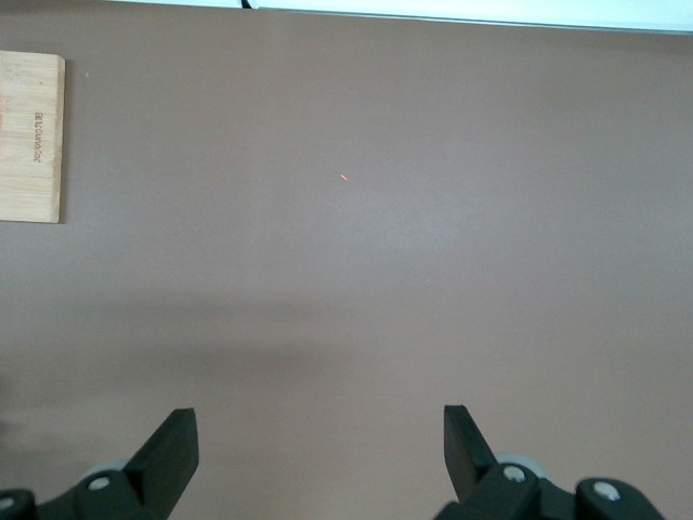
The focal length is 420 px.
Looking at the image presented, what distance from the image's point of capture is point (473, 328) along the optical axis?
62.5cm

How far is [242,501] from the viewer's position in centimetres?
62.7

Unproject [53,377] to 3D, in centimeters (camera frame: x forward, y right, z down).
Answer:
(61.7, -44.0, 17.2)

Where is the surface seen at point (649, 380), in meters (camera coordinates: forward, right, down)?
(0.632, 0.457, 0.181)

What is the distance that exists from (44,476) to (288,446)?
1.202ft

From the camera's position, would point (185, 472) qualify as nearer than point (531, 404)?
Yes

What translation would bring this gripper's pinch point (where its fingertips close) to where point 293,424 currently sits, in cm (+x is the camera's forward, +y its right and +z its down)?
(46.1, -7.2, 18.3)

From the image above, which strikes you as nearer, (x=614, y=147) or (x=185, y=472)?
(x=185, y=472)

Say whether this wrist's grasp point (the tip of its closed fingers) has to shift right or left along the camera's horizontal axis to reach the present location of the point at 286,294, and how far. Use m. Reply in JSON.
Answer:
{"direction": "left", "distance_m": 0.082}

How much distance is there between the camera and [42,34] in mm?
603

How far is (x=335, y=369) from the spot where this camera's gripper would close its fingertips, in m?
0.471

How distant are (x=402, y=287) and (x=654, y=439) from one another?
453 millimetres

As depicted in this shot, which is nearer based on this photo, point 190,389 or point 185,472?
point 185,472

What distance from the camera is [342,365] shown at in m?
0.624

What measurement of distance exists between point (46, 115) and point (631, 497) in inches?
29.65

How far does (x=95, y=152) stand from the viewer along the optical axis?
60.9 cm

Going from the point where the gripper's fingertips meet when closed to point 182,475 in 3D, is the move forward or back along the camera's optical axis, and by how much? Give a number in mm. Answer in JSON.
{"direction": "back", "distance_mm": 28}

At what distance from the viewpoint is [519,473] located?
102mm

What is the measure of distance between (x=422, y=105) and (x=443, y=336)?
343 mm

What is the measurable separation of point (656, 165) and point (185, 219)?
70.7 cm

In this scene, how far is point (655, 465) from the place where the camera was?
2.087 feet

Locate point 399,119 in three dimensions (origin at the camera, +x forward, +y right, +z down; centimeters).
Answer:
(61.5, 7.3, -20.9)

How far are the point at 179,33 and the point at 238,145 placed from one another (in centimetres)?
18.6

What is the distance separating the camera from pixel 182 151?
0.611 m

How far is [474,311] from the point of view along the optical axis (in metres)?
0.625
